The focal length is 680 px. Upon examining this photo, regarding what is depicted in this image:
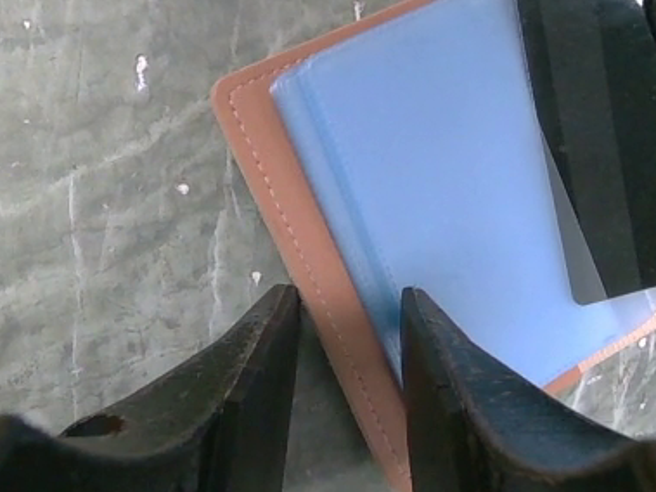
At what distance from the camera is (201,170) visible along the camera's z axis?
14.6 cm

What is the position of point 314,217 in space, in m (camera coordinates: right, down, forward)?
(-0.003, -0.006, 0.150)

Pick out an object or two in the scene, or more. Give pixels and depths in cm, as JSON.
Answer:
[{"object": "grey marbled table", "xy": [12, 63], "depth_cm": 13.5}]

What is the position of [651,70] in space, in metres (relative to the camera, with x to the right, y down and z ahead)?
(0.077, -0.042, 0.156)

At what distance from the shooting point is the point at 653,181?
16.1cm

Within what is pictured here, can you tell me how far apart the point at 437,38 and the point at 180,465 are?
11.7cm

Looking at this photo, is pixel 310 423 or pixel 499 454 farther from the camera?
pixel 310 423

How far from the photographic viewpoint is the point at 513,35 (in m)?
0.16

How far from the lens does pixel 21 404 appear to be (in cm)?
14.2

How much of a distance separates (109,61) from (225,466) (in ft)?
0.30

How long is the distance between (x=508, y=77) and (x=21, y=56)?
10.6 cm

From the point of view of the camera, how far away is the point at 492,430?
0.07m

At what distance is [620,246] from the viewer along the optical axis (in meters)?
0.17

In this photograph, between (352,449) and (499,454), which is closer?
(499,454)

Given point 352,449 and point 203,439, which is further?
point 352,449

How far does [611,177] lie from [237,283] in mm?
93

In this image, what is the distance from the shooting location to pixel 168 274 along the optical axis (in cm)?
14.7

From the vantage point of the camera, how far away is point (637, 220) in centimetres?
16.3
